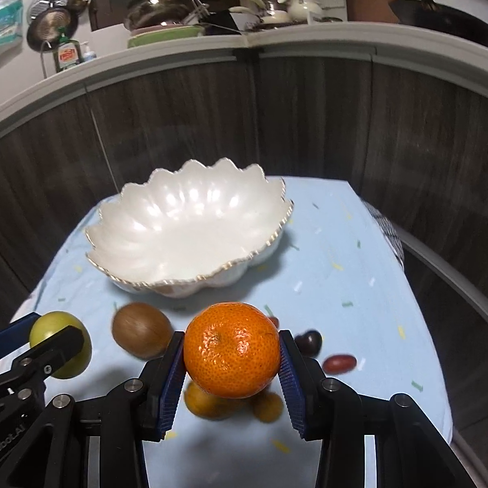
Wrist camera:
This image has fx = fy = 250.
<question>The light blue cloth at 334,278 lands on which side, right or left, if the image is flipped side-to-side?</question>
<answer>left</answer>
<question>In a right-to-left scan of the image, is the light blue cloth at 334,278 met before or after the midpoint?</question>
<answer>before</answer>
